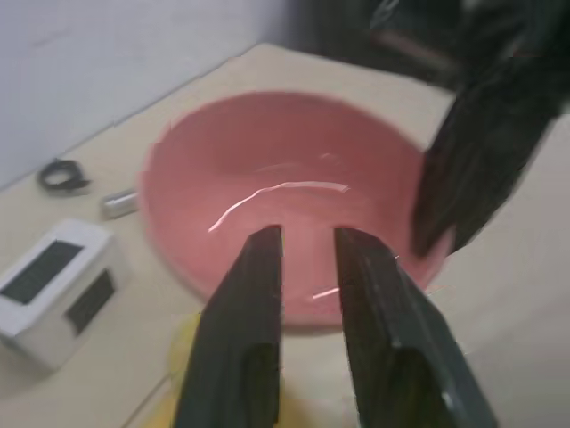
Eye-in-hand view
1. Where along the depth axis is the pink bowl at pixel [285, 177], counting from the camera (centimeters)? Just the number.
21.4
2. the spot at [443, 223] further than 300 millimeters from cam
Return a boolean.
False
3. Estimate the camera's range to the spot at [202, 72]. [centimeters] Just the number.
70.2
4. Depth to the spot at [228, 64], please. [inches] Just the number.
30.3
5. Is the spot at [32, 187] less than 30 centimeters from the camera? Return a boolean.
False
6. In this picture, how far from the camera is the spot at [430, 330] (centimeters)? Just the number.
6.1
